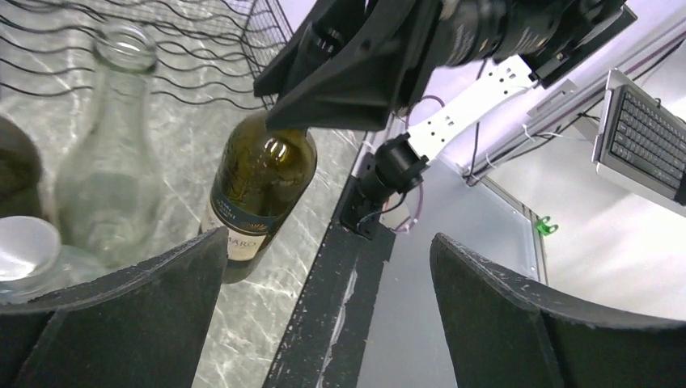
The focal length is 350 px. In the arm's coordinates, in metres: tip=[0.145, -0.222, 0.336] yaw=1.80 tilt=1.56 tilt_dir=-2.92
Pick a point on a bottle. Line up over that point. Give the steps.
Bottle: pixel (107, 183)
Spot straight below the gripper: (185, 373)
Offset right in the image ≈ -0.114 m
Offset up in the image ≈ 0.088 m
Image right, in the arm's axes = (cos(yaw), sin(yaw)) = (cos(1.80), sin(1.80)) = (-0.227, 0.974)
Image up, in the arm's axes = (-sin(yaw), cos(yaw)) = (-0.974, -0.227)
Move = offset right × image right + offset up × image up = -0.114 × (-0.227, 0.974) + 0.088 × (-0.974, -0.227) = (-0.060, -0.131) m
Target = tip + move = (0.145, -0.222) + (-0.060, -0.131) = (0.085, -0.353) m
Length of the move = √((-0.060)² + (-0.131)²) = 0.144 m
Already lined up (within 0.02 m)? 0.144 ≥ 0.02, so no
